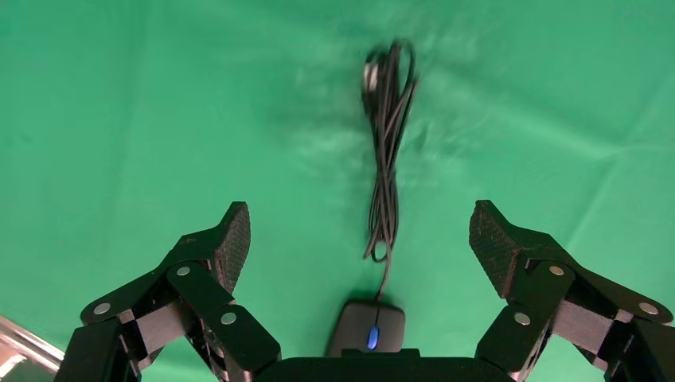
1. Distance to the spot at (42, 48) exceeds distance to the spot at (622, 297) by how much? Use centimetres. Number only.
10.3
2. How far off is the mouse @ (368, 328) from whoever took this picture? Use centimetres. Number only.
26.6
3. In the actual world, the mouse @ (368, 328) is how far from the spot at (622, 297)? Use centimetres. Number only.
19.9
